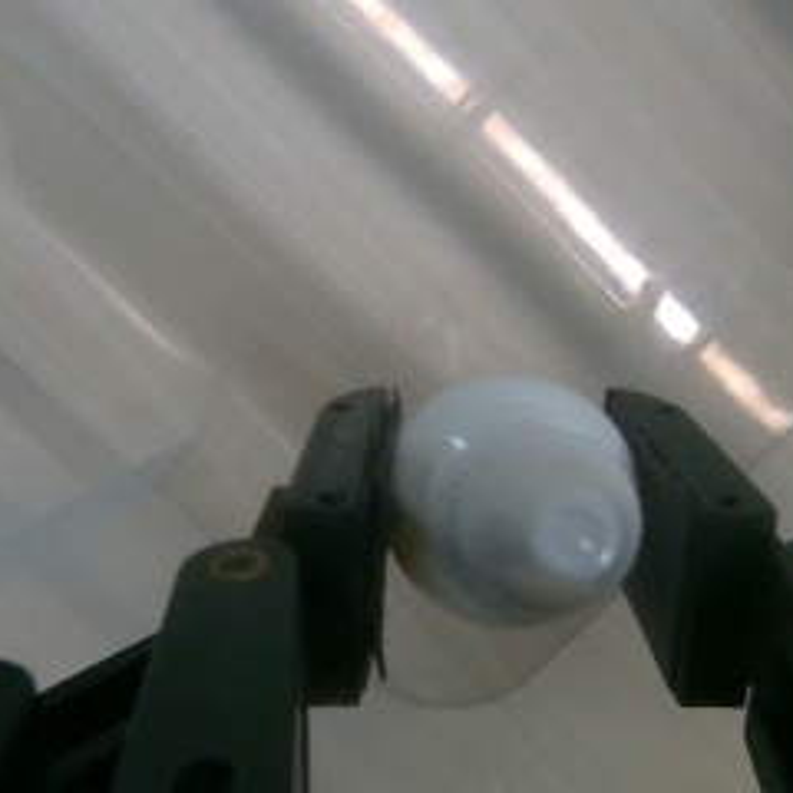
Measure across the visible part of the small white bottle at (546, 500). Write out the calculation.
Real span ≈ 2.8 cm
Edge pixels: (398, 500), (639, 500)
Apparent span = 639 − 398 = 241 px
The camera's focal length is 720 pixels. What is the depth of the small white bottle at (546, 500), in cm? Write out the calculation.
Depth = focal length × real span ÷ apparent span = 720 × 2.8 ÷ 241 = 8.4 cm
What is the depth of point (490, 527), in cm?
7.7
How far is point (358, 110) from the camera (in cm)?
14.7
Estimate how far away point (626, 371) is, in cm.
15.6
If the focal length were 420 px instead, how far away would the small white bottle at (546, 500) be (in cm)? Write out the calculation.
Depth = focal length × real span ÷ apparent span = 420 × 2.8 ÷ 241 = 4.9 cm
